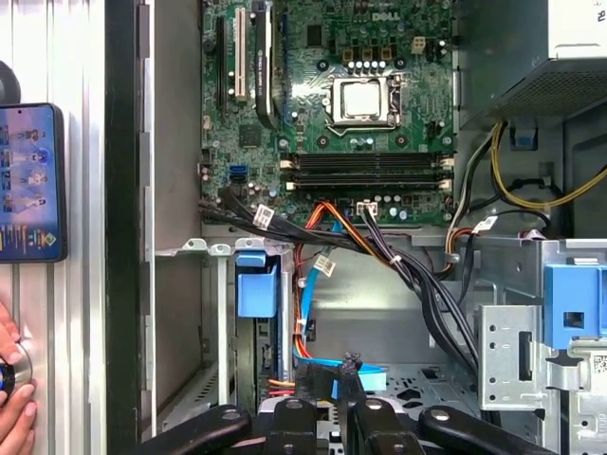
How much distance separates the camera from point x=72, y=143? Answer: It's roughly 39.9 cm from the lens.
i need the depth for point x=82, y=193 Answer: About 40.0 cm.
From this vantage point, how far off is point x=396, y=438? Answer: Point x=396, y=438 sits about 9.0 cm away.
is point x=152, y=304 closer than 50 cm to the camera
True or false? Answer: true
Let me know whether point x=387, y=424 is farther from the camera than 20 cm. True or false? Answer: false
